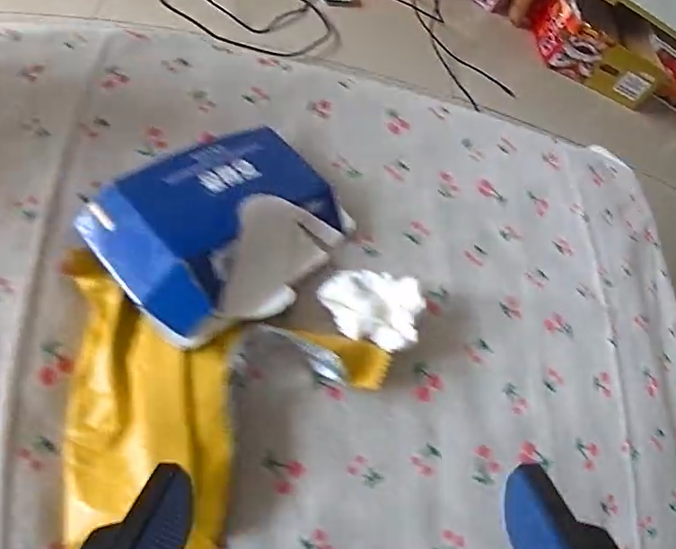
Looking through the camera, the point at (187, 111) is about 10 inches away.
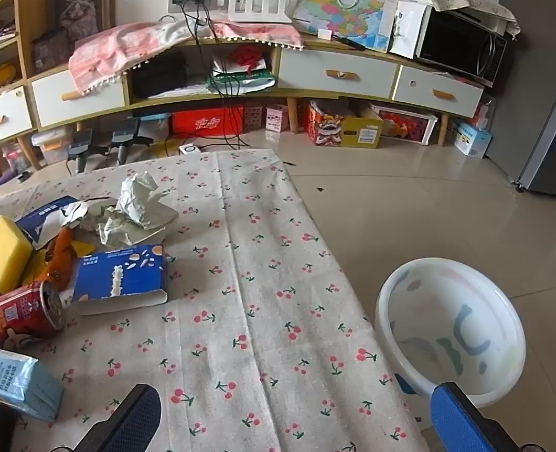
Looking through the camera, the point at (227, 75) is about 42 inches away.
